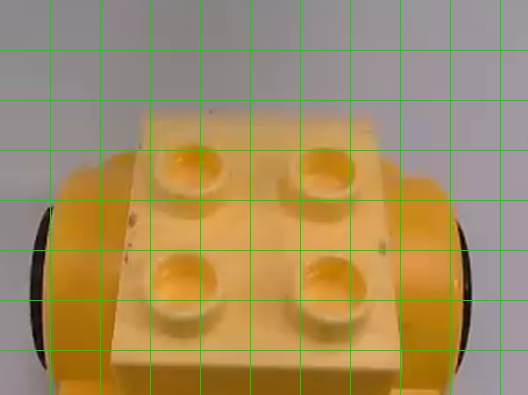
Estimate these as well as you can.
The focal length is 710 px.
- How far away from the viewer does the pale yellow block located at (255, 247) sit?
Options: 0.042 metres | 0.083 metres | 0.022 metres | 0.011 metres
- 0.083 metres
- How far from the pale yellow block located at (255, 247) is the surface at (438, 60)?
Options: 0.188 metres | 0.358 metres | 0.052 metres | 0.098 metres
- 0.098 metres
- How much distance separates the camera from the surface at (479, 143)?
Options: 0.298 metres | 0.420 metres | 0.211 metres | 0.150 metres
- 0.150 metres
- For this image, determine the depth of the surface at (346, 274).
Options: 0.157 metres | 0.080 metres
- 0.080 metres
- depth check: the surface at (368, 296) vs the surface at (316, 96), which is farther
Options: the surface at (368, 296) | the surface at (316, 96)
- the surface at (316, 96)
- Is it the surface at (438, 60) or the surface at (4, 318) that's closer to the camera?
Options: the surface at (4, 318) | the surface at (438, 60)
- the surface at (4, 318)
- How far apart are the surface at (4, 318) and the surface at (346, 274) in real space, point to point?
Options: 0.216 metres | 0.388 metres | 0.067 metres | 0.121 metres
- 0.067 metres
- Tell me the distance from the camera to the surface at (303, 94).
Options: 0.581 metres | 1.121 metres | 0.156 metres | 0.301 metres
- 0.156 metres
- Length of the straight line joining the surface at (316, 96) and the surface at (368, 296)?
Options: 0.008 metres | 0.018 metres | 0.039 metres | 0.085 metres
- 0.085 metres
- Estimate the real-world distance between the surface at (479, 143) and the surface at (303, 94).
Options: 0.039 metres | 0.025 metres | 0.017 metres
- 0.039 metres
